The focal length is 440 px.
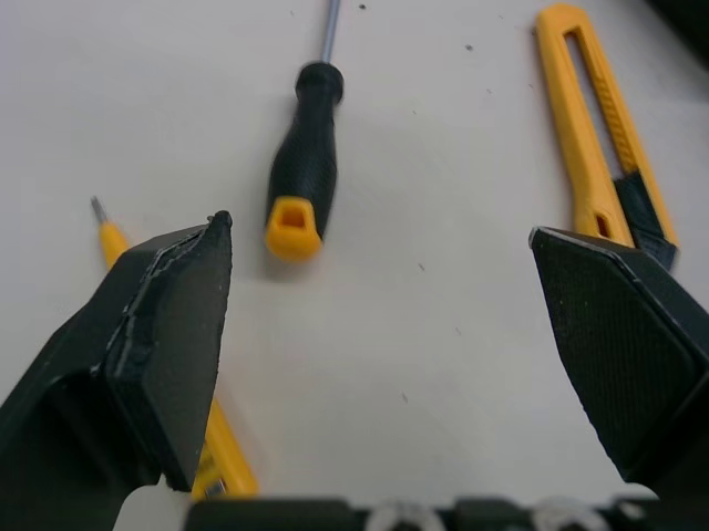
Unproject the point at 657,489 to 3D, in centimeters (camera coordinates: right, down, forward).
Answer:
(4.4, 3.3, 6.3)

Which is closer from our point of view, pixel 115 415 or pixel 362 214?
pixel 115 415

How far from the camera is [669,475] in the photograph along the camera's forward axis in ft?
0.200

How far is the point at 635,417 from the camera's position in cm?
6.6

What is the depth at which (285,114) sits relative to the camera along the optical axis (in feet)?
0.647

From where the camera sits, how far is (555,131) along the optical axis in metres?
0.201

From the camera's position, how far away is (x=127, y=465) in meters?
0.062

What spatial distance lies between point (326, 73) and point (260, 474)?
6.58 inches

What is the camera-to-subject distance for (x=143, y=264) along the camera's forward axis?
68mm

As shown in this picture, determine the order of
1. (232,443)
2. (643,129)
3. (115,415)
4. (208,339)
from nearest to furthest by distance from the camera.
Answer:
(115,415) → (208,339) → (232,443) → (643,129)

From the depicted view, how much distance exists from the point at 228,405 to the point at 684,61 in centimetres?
26.4

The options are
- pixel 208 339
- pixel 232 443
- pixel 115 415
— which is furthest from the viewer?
pixel 232 443

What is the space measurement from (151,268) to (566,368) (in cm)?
7.9

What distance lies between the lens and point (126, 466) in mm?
62

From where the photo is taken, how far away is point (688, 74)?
212mm

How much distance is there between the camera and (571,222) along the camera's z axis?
0.586ft

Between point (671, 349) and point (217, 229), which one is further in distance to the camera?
point (217, 229)

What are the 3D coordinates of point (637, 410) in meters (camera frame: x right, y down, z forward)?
(0.043, 0.022, 0.065)

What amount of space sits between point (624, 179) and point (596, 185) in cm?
1.5

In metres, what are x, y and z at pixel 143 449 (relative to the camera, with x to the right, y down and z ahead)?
(-0.030, 0.026, 0.061)

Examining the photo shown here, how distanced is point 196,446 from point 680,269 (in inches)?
7.12

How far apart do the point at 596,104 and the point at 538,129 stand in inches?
1.40
